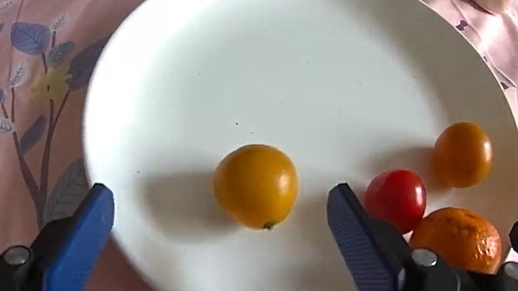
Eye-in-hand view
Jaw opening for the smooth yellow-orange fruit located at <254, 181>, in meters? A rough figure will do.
0.04m
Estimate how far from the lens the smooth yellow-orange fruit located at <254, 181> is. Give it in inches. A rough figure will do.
5in
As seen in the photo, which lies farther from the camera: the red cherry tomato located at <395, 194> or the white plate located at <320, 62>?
the white plate
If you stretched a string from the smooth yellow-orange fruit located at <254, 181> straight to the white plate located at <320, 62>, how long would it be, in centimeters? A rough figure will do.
12cm
